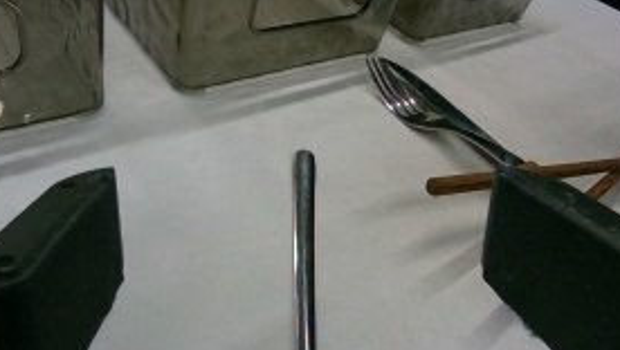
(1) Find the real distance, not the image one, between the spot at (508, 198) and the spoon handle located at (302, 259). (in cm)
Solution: 11.0 centimetres
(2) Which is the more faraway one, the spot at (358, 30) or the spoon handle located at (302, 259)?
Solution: the spot at (358, 30)
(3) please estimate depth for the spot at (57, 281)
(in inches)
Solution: 2.7 inches
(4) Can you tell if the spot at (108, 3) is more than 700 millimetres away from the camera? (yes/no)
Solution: no
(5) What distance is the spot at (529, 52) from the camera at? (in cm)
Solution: 39.5 centimetres
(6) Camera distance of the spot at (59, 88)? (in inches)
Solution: 7.7 inches
